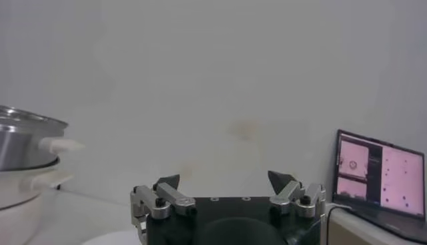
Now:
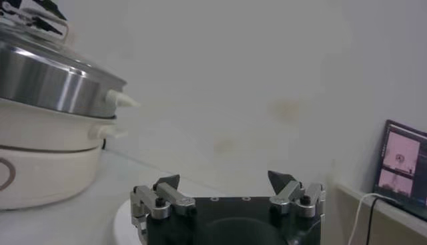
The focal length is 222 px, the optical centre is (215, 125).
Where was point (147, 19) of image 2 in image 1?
[97, 53]
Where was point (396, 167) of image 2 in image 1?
[351, 173]
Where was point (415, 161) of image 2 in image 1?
[366, 166]
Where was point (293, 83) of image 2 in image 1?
[247, 104]
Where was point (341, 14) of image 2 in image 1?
[284, 36]
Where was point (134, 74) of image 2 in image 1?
[88, 109]
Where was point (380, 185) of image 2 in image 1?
[338, 192]
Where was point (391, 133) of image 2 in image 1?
[342, 142]
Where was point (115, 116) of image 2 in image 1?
[57, 161]
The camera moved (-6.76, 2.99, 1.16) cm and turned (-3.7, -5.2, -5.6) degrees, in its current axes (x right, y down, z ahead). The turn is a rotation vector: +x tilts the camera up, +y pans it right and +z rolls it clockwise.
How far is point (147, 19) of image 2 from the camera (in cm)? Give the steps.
Match in image 1: (97, 53)
Lens distortion: small
Without the rotation = (97, 53) rotated by (3.7, 5.2, 5.6) degrees = (127, 30)
Parallax in x = 127 - 147 = -20 px
Pixels from centre = 127 - 215 = -88 px
Depth = (focal length * move right - pixels from centre * move ahead) / parallax = (222 * (-6.76) - (-88) * 1.16) / (-20) = (-1500.72 - (-102.08)) / (-20) = -1398.64 / (-20) = 69.9 cm
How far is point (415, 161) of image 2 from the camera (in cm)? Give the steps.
Match in image 1: (366, 166)
Lens distortion: small
Without the rotation = (366, 166) rotated by (3.7, 5.2, 5.6) degrees = (391, 170)
Parallax in x = 391 - 415 = -24 px
Pixels from centre = 391 - 215 = 176 px
Depth = (focal length * move right - pixels from centre * move ahead) / parallax = (222 * (-6.76) - 176 * 1.16) / (-24) = (-1500.72 - 204.16) / (-24) = -1704.88 / (-24) = 71.0 cm
